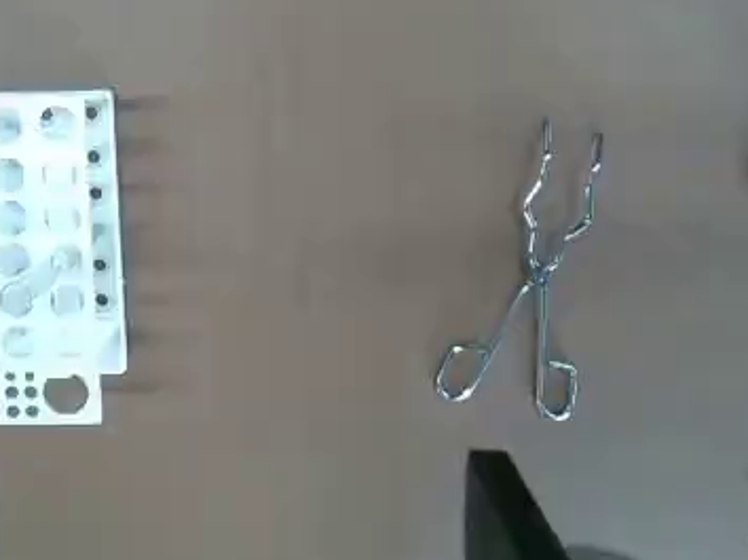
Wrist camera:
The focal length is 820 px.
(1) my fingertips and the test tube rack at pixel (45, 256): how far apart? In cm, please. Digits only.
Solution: 40.9
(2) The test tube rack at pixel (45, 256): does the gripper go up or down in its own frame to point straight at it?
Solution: down
